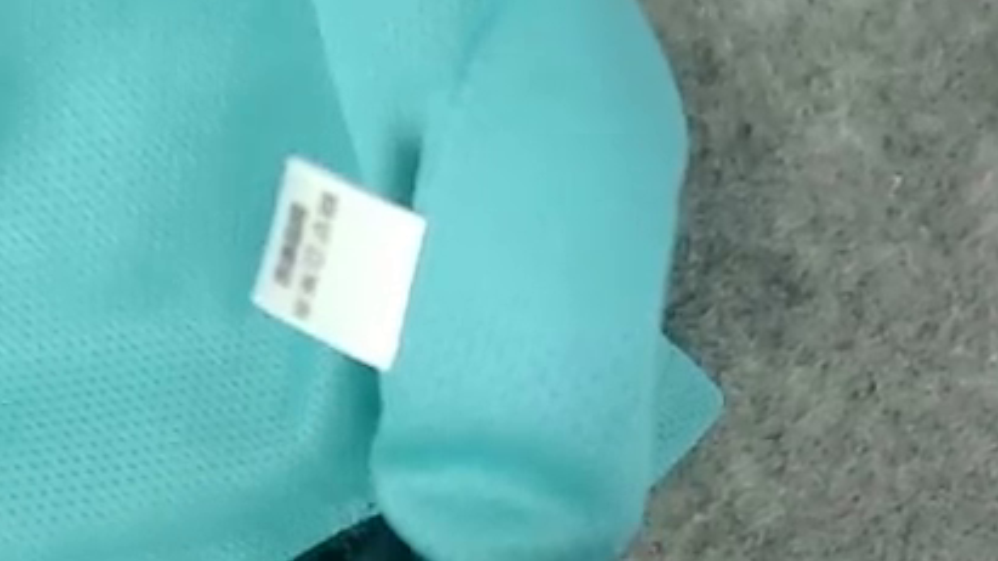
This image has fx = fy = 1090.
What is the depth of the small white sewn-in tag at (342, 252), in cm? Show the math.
Physical span ≈ 1.8 cm
Edge pixels: (320, 340), (359, 187)
Apparent span = √((359 − 320)² + (340 − 187)²) = 158 px
Depth = focal length × physical span / apparent span = 1090 × 1.8 / 158 = 12.4 cm
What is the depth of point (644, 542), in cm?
17.0
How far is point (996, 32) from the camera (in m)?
0.164
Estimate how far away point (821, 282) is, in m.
0.167
